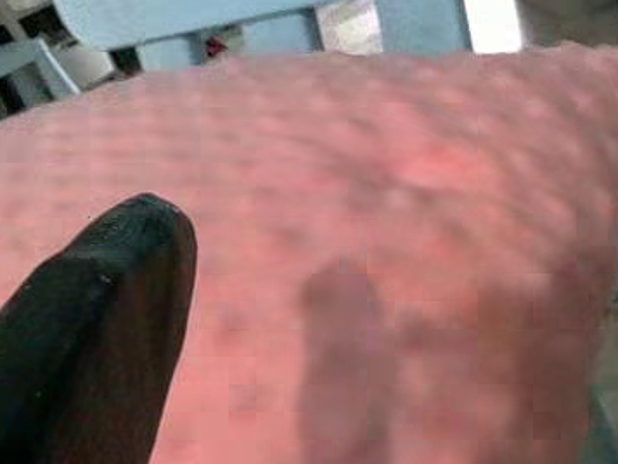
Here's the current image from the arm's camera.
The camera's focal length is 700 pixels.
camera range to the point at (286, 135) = 24.2 centimeters
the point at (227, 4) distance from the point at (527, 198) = 27.1 centimeters
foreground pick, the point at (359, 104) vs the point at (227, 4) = The point at (359, 104)
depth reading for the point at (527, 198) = 20.1 centimeters
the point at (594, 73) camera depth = 24.8 centimeters
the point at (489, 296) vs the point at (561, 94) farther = The point at (561, 94)
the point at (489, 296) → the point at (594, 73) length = 11.8 centimeters
